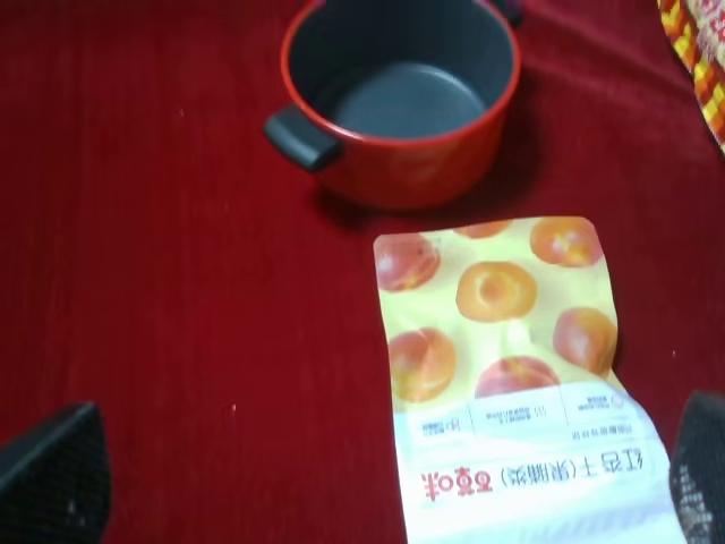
[request] Depth to the peach-printed pouch at (510, 363), please. I need it in mm.
[reply] 375 millimetres.
[request] Range to the spot at (637, 202), in mm?
[reply] 443 millimetres.
[request] Camera distance of the spot at (306, 162), in mm?
[reply] 398 millimetres.
[request] How far back from the lens is the spot at (593, 141), in mm?
[reply] 472 millimetres.
[request] Range to the spot at (644, 241), in mm?
[reply] 426 millimetres.
[request] Estimate the distance from the camera to the spot at (424, 286). I need it in mm.
[reply] 412 millimetres.
